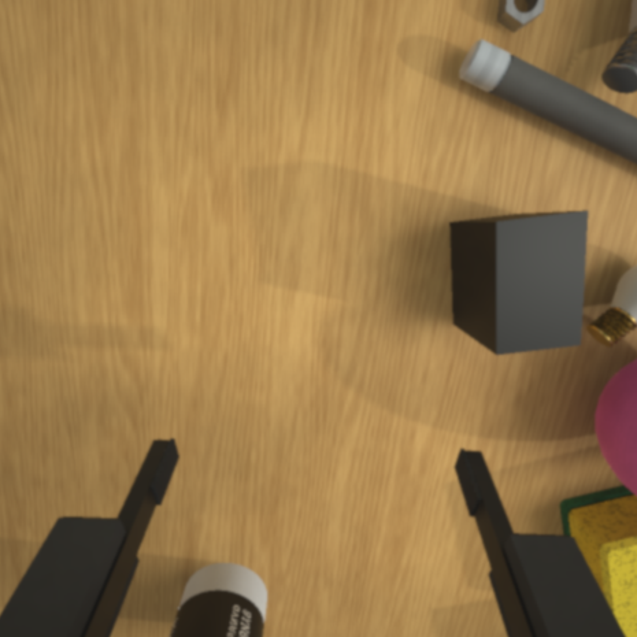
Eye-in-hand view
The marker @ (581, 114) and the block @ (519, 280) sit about seven centimetres from each other.
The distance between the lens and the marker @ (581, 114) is fourteen centimetres.
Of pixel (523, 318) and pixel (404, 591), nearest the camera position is pixel (523, 318).
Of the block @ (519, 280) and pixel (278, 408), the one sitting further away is pixel (278, 408).
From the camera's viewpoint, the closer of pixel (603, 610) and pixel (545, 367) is pixel (603, 610).
